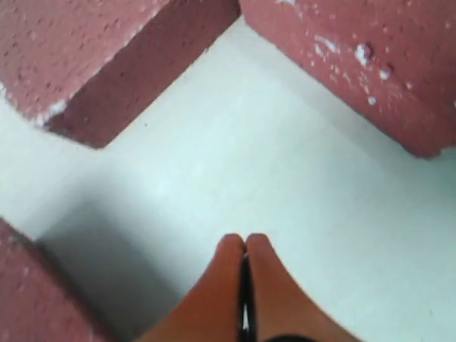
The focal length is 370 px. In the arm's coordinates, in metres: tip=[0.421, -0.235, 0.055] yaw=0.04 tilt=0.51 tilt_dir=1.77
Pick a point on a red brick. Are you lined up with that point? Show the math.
Red brick: at (46, 326)
Going straight down, the gripper lands at: (255, 247)
Gap right in the picture ≈ -0.076 m
Gap up in the picture ≈ -0.026 m
Picture right, in the arm's axes = (cos(yaw), sin(yaw)) = (cos(0.04), sin(0.04)) = (0.999, 0.040)
Picture up, in the arm's axes = (-sin(yaw), cos(yaw)) = (-0.040, 0.999)
Move = gap right × picture right + gap up × picture up = -0.076 × (0.999, 0.040) + (-0.026) × (-0.040, 0.999) = (-0.075, -0.029) m
Target = tip + move = (0.421, -0.235) + (-0.075, -0.029) = (0.346, -0.264) m
Distance to move = √((-0.075)² + (-0.029)²) = 0.080 m
Lined up (within 0.02 m)? 0.080 ≥ 0.02, so no
